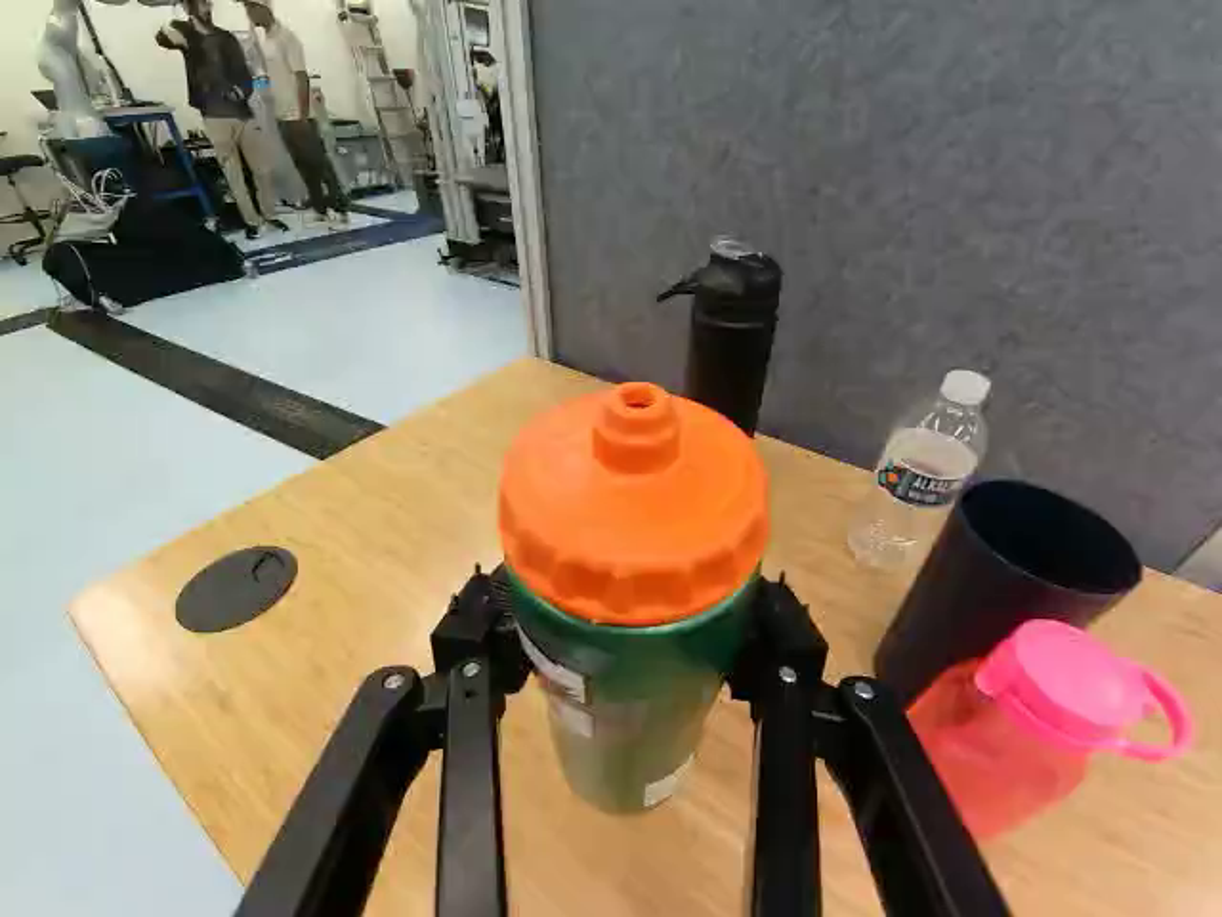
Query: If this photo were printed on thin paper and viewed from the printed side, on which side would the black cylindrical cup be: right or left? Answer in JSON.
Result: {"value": "right"}
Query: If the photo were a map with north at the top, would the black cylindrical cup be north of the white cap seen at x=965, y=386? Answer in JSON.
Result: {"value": "no"}
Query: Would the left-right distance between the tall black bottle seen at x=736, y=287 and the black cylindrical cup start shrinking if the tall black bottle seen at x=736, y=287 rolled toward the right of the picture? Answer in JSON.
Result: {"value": "yes"}
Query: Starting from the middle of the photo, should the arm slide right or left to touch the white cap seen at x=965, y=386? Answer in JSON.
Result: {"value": "right"}
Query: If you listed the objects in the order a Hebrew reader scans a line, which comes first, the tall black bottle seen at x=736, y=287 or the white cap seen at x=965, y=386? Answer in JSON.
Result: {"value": "the white cap"}
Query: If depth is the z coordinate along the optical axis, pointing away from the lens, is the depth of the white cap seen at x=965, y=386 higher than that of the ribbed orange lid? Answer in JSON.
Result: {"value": "yes"}
